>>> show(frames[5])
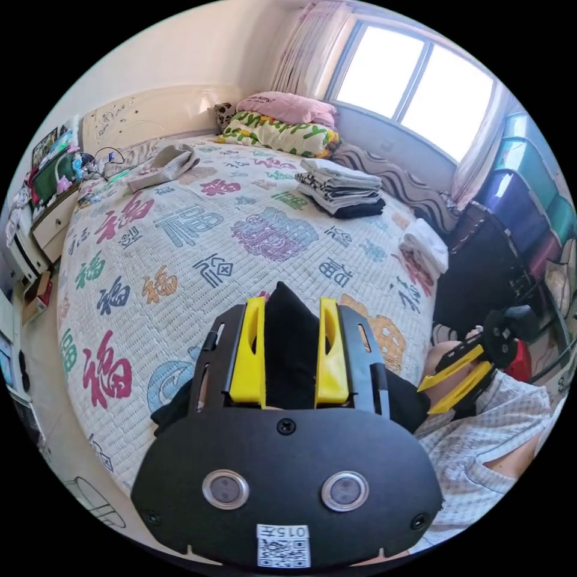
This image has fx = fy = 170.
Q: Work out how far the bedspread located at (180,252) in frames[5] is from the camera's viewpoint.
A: 28.1 centimetres
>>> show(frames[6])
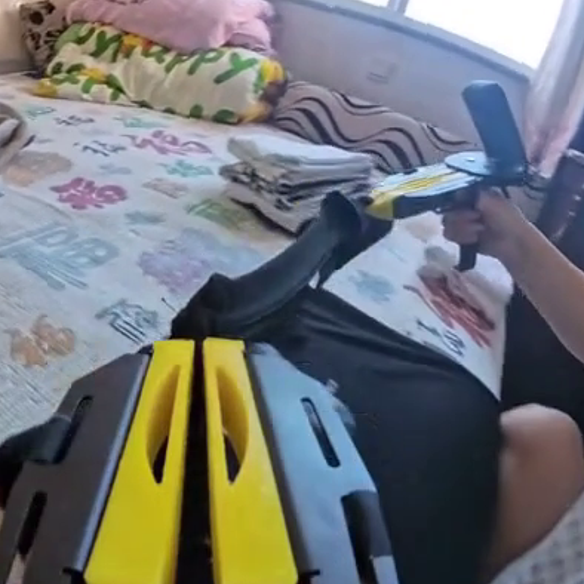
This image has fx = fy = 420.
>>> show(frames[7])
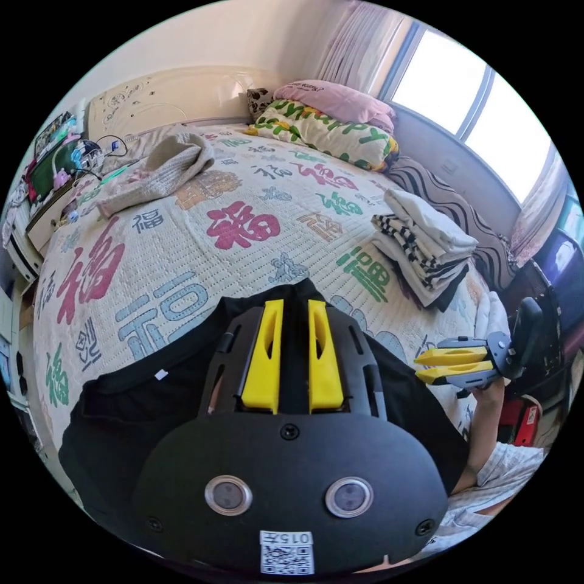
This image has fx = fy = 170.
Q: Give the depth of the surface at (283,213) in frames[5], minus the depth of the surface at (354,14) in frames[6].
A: -121.1 centimetres
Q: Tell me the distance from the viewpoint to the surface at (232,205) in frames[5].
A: 40.3 centimetres
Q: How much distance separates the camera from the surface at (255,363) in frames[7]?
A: 7.4 centimetres
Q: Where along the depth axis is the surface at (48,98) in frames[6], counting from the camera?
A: 120.4 centimetres
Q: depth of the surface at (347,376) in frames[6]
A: 48.9 centimetres
